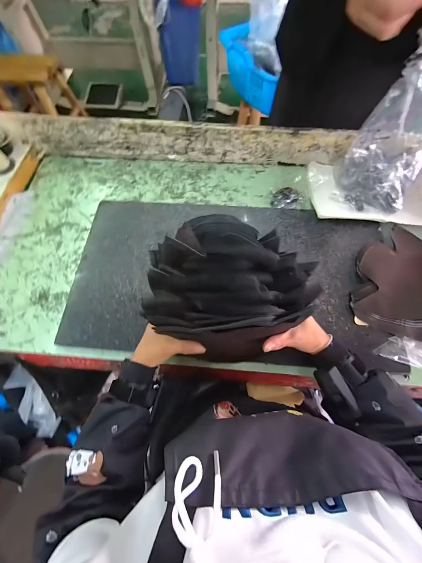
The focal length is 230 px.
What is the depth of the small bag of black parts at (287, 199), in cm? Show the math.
Edge pixels: (271, 198), (300, 198)
Real size ≈ 7.2 cm
Size in pixels = 300 - 271 = 29 px
Distance = focal length × real size / size in pixels = 230 × 7.2 / 29 = 57.1 cm
